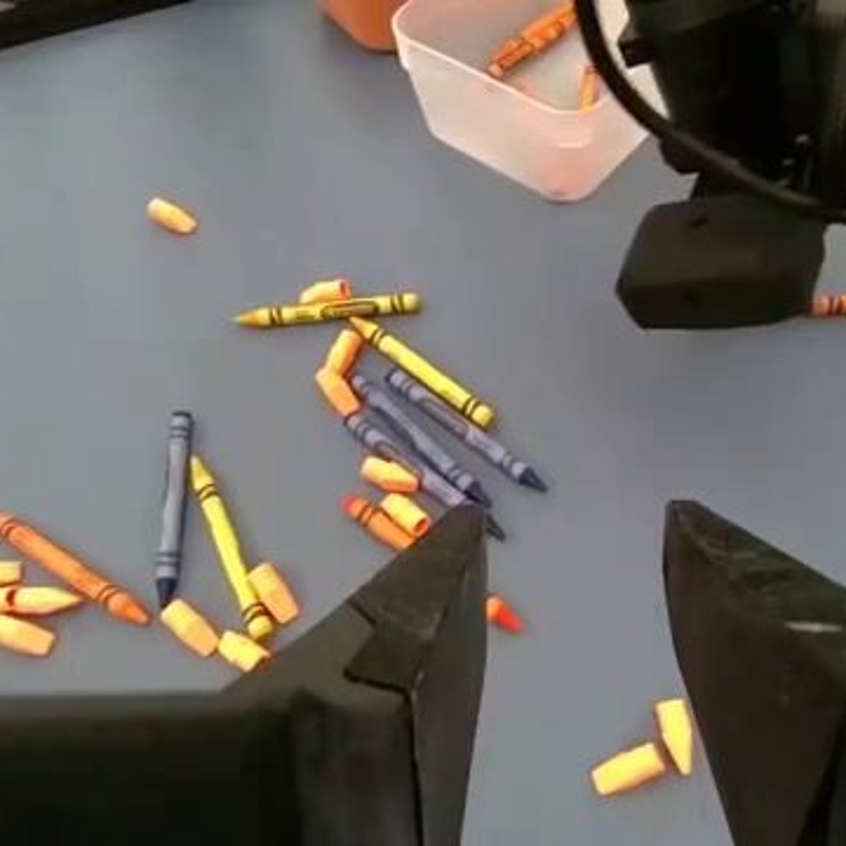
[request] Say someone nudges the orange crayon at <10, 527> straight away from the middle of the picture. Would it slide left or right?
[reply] Left.
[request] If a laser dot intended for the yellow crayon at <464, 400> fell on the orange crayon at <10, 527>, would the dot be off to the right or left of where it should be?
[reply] Left.
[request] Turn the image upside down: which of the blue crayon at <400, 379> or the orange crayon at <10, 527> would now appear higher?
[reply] The orange crayon.
